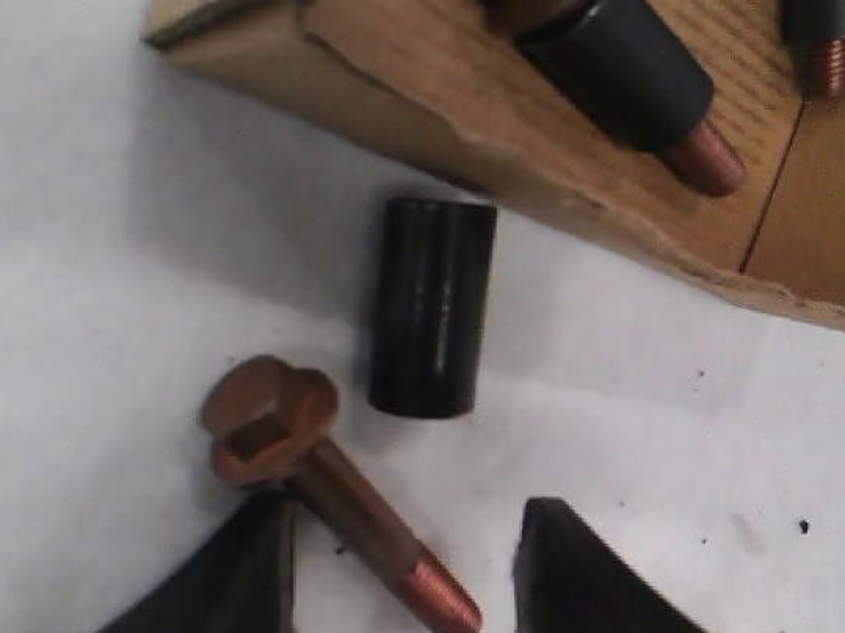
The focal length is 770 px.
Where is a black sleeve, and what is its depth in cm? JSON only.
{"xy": [431, 306], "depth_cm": 11.6}
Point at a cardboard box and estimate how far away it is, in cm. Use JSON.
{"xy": [416, 110], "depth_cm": 8.3}
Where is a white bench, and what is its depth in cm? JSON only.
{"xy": [88, 314], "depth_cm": 10.2}
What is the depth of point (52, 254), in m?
0.10
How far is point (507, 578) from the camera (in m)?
0.16
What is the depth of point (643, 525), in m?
0.18
